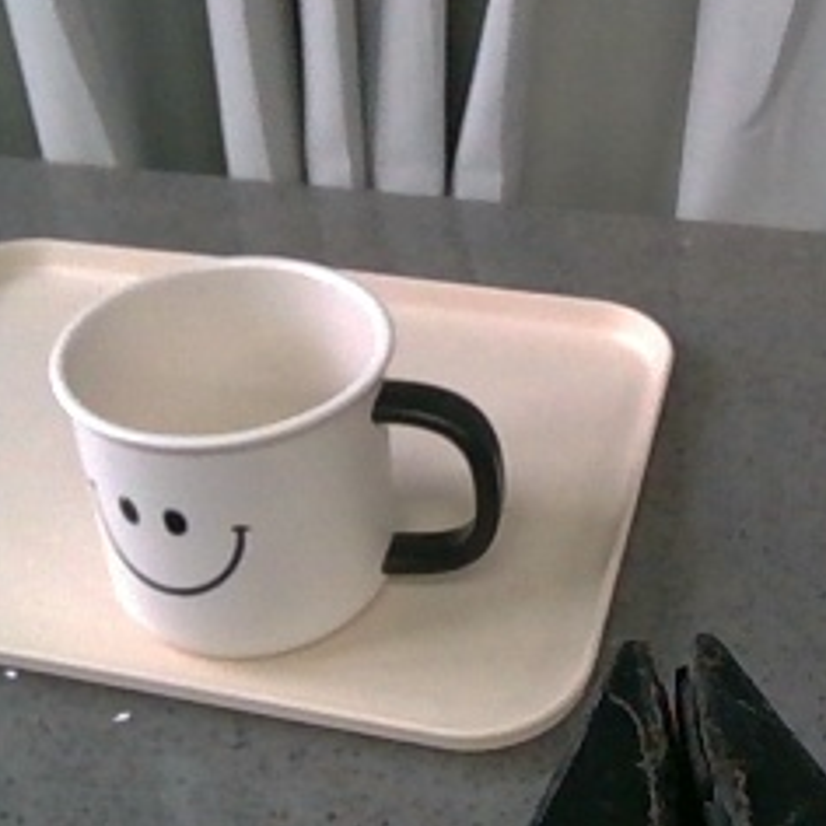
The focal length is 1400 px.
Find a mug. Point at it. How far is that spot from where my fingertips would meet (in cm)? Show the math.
Where the fingertips would meet: pixel (667, 679), depth ~ 10.0 cm
Mug: pixel (225, 393), depth ~ 44.6 cm
Forward = object depth - fingertip depth = 44.6 - 10.0 = 34.6 cm
Right of the fingertips ~ -11.4 cm
Down from the fingertips ~ -1.4 cm
Straight-line distance = sqrt(forward**2 + right**2 + down**2) = sqrt(34.6**2 + (-11.4)**2 + (-1.4)**2) = 36.5 cm
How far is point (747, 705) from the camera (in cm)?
8.9
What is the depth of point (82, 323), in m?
0.404
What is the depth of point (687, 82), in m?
0.630
